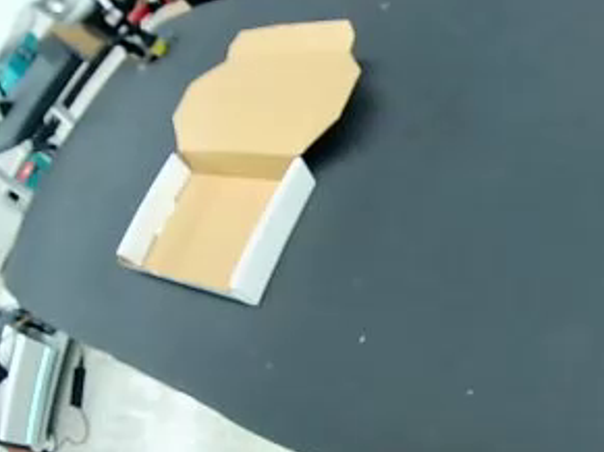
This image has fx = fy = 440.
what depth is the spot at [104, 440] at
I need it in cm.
Its depth is about 143.3 cm.
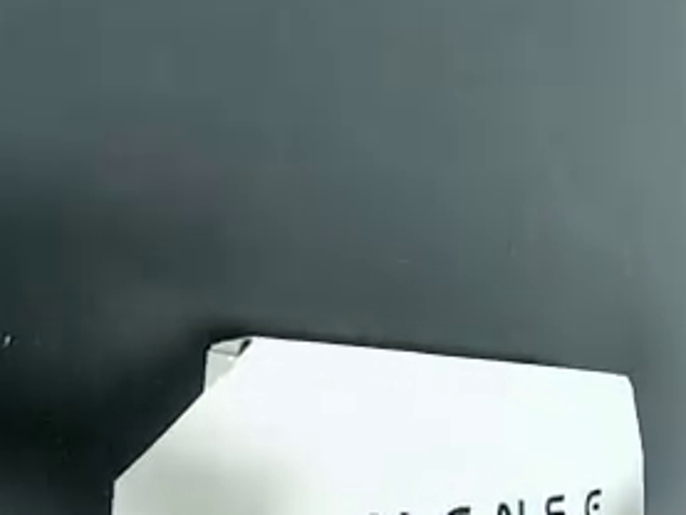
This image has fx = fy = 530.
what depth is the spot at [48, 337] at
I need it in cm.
Its depth is about 15.8 cm.
